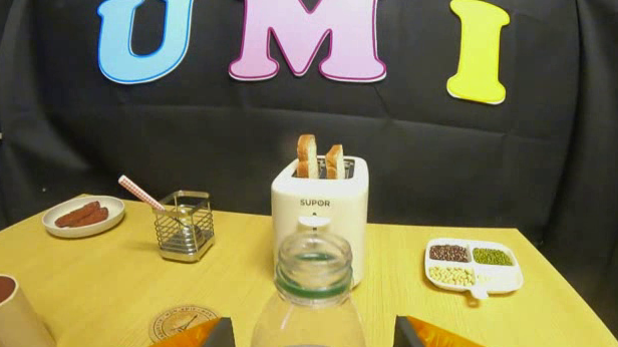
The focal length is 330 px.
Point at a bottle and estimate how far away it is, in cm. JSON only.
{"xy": [307, 335], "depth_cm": 13.2}
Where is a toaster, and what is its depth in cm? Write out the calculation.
Position in the image: (316, 205)
Endpoints: (272, 216), (366, 221)
Apparent span = sqrt((366 - 272)^2 + (221 - 216)^2) = 94 px
Real span ≈ 12.0 cm
Distance from the camera = focal length * real span / apparent span = 330 * 12.0 / 94 = 42.1 cm
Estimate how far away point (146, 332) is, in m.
0.320
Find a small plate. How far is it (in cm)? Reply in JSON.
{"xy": [111, 203], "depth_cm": 69.3}
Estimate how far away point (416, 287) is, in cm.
44.0
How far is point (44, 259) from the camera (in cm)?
43.2
